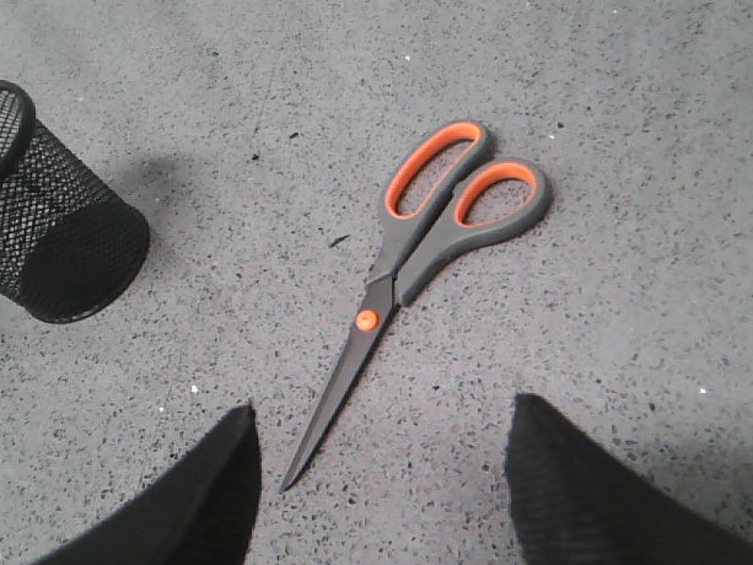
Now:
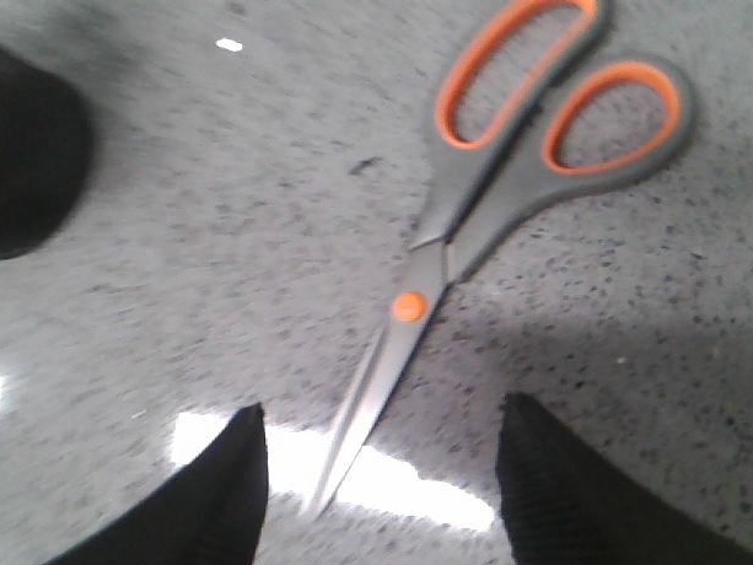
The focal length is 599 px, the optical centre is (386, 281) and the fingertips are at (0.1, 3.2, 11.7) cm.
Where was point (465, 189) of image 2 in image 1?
[404, 243]
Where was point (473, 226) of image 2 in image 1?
[411, 265]
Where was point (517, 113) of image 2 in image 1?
[438, 196]
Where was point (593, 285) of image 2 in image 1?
[496, 301]
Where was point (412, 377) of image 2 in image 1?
[369, 374]
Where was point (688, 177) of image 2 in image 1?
[553, 231]
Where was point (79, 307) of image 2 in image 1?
[125, 349]
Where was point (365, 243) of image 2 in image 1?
[338, 288]
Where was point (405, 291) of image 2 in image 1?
[364, 309]
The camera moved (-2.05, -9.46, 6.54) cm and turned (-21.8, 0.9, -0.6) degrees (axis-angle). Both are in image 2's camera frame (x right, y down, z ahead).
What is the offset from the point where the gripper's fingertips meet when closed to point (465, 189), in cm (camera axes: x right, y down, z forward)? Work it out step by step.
Match in image 1: (404, 243)
Lens distortion: small
Corrected for the turn = (404, 243) rotated by (21.8, -0.9, 0.6) degrees = (398, -4)
Disparity in y = -4 - 189 = -193 px
Pixels from centre = -4 - 281 = -285 px
Depth = (focal length * move down - pixels from centre * move ahead) / disparity = (599 * (-9.46) - (-285) * 6.54) / (-193) = (-5666.54 - (-1863.9)) / (-193) = -3802.64 / (-193) = 19.7 cm
Right of the camera = (x - centre x) * depth / focal length = (465 - 386) * 19.7 / 599 = 2.6 cm
Down from the camera = (y - centre y) * depth / focal length = (189 - 281) * 19.7 / 599 = -3.0 cm
From the fingertips = (right, down, depth) - fingertips = (2.6, -3.0, 19.7) - (0.1, 3.2, 11.7) = (2.5, -6.2, 8.0) cm
Is that point where the fingertips would close? no
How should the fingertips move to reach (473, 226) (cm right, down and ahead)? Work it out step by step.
Match in image 1: (411, 265)
Lens distortion: small
Corrected for the turn = (411, 265) rotated by (21.8, -0.9, 0.6) degrees = (405, 23)
Disparity in y = 23 - 226 = -203 px
Pixels from centre = 23 - 281 = -258 px
Depth = (focal length * move down - pixels from centre * move ahead) / disparity = (599 * (-9.46) - (-258) * 6.54) / (-203) = (-5666.54 - (-1687.32)) / (-203) = -3979.22 / (-203) = 19.6 cm
Right of the camera = (x - centre x) * depth / focal length = (473 - 386) * 19.6 / 599 = 2.8 cm
Down from the camera = (y - centre y) * depth / focal length = (226 - 281) * 19.6 / 599 = -1.8 cm
From the fingertips = (right, down, depth) - fingertips = (2.8, -1.8, 19.6) - (0.1, 3.2, 11.7) = (2.7, -5.0, 7.9) cm
Is that point where the fingertips would close? no
